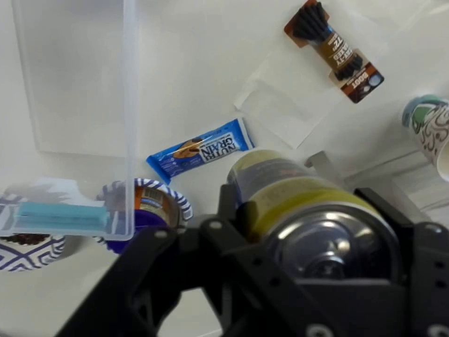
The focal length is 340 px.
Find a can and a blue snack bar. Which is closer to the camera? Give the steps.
Can: pixel (290, 179), depth ≈ 14.4 cm
Blue snack bar: pixel (200, 148), depth ≈ 46.1 cm
Compare the depths: 14.4 < 46.1
Closer: can
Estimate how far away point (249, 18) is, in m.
0.390
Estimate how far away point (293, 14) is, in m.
0.393
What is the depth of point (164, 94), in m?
0.429
